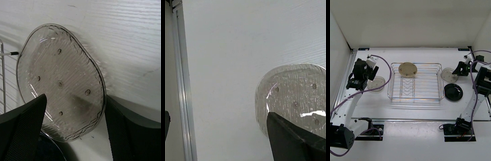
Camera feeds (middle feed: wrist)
Input: Straight-line distance, gripper fingertips to the metal rail at pixel (184, 102)? Answer in mm. Just the number.
Output: 376
Input: The gripper needs to line up with the pale speckled plate at pixel (299, 98); what side-to-side move does that take? Answer in mm. Just the number. Use signs: + is right.
Output: 142
Input: Along the direction of approach, how far does the pale speckled plate at pixel (299, 98) lie ahead of the tips? Answer in mm. Just the number.
Output: 117
